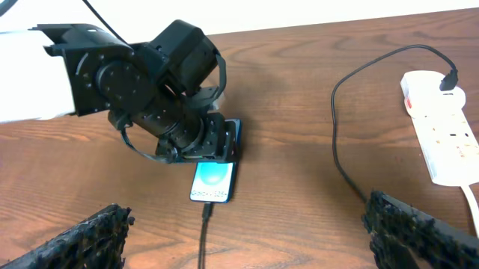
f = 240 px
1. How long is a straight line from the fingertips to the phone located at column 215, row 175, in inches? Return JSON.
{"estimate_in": 12.2}
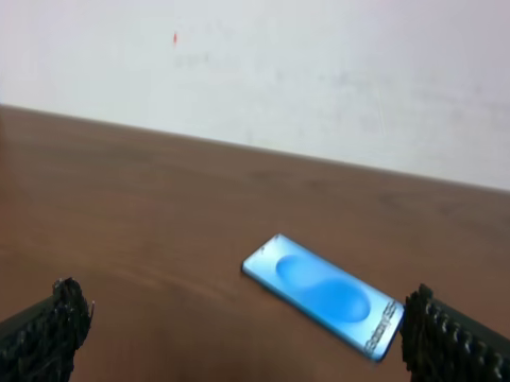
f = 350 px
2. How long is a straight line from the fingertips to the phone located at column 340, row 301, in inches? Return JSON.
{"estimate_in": 10.7}
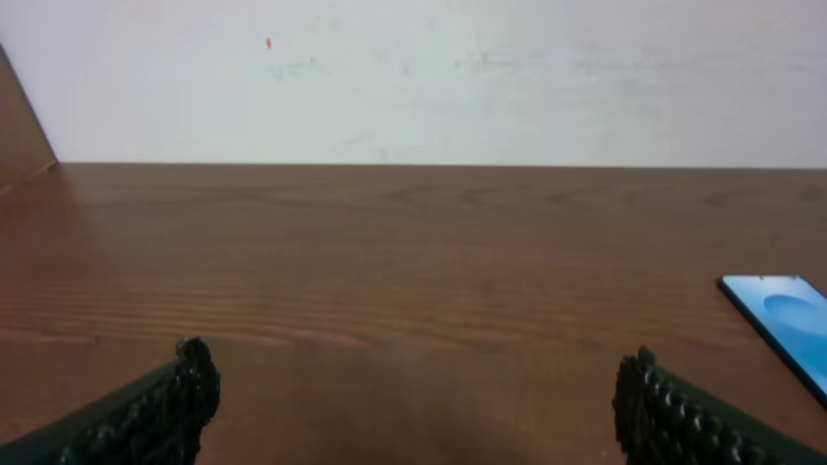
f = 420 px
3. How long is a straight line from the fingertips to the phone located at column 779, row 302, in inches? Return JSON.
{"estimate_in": 15.7}
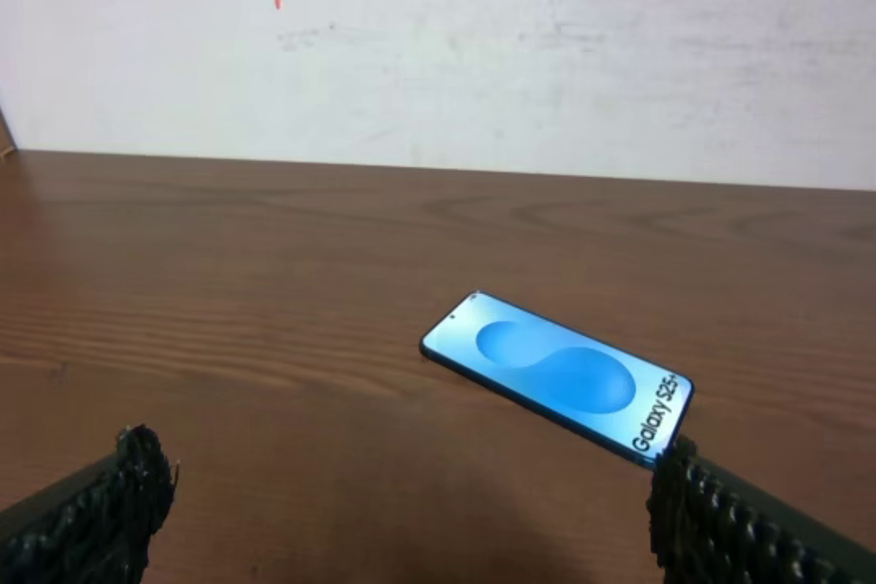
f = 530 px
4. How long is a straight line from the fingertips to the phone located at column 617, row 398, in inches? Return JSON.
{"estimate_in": 9.8}
